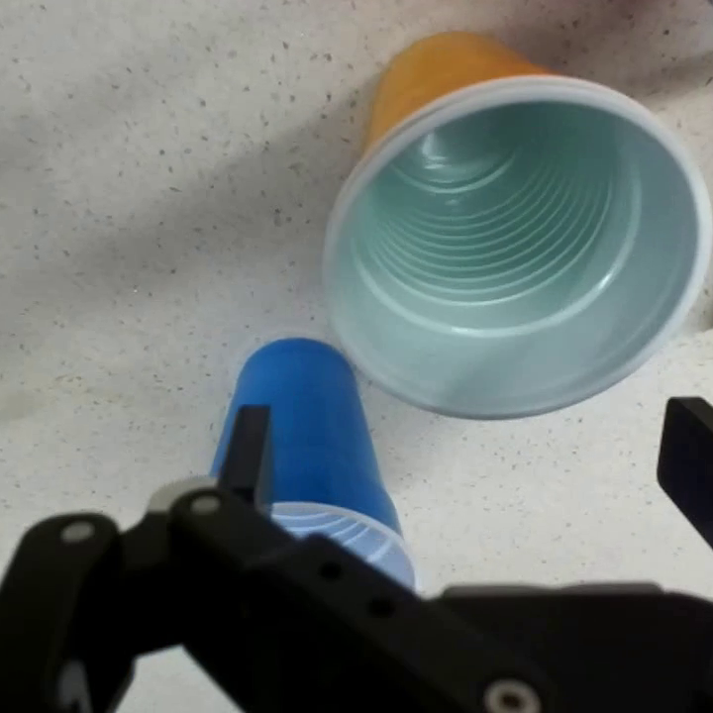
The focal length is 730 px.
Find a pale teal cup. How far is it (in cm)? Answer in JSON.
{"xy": [502, 249], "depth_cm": 23.9}
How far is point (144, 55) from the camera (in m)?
0.260
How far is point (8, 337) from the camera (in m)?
0.333
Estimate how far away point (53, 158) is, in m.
0.283
